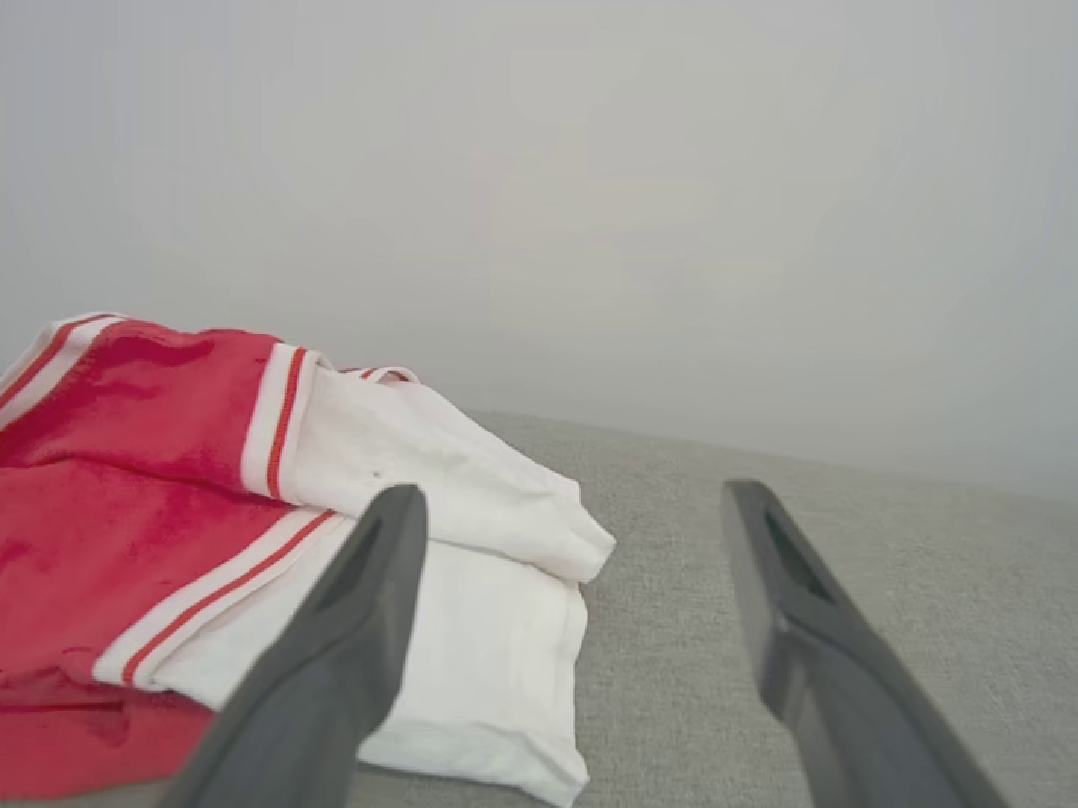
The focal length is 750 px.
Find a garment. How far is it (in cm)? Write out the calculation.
Pixel: (119, 552)
Edge pixels: (116, 783), (117, 313)
Size in pixels = sqrt((117 - 116)^2 + (783 - 313)^2) = 470 px
True size ≈ 15.3 cm
Distance = focal length * true size / size in pixels = 750 * 15.3 / 470 = 24.4 cm
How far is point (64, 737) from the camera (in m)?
0.21
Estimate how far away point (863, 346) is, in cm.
61.8
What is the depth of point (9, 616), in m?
0.22
